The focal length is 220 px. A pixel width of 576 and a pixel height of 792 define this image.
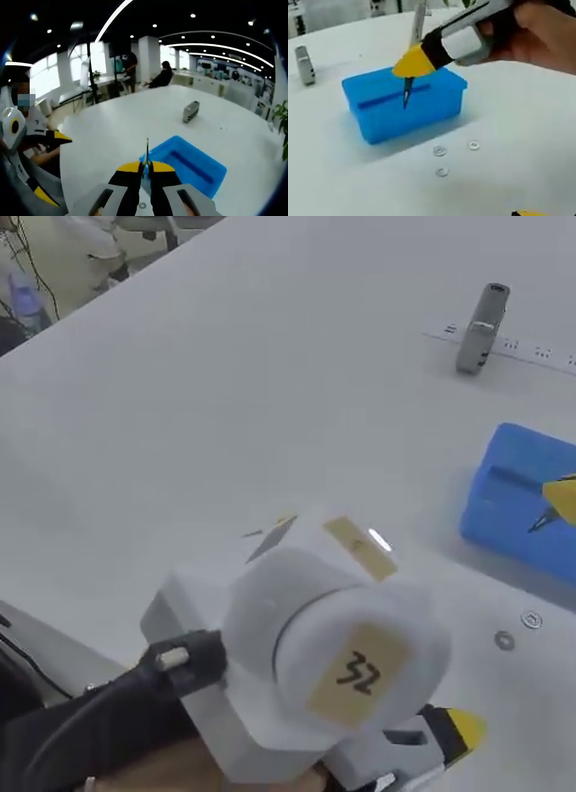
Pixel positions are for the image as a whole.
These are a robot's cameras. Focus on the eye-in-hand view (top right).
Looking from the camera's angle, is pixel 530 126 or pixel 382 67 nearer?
pixel 530 126

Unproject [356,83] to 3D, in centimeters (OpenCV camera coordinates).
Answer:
(-12.4, -4.2, 34.0)

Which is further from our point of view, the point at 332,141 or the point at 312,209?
the point at 332,141

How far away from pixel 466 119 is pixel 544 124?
13.6cm

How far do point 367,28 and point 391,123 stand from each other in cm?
71.7

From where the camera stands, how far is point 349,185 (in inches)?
8.89

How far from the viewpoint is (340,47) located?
0.65 m

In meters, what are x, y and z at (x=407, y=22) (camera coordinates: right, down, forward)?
(-0.102, -0.395, 0.929)

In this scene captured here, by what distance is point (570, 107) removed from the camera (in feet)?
1.20

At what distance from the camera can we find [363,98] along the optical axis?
356mm

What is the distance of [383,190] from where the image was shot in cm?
22.4

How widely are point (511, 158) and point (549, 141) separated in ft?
0.27

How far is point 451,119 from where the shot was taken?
334mm

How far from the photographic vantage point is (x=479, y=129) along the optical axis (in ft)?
1.03

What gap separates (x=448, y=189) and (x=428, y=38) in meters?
0.16

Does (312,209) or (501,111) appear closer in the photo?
(312,209)

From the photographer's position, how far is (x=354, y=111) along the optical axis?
0.27m
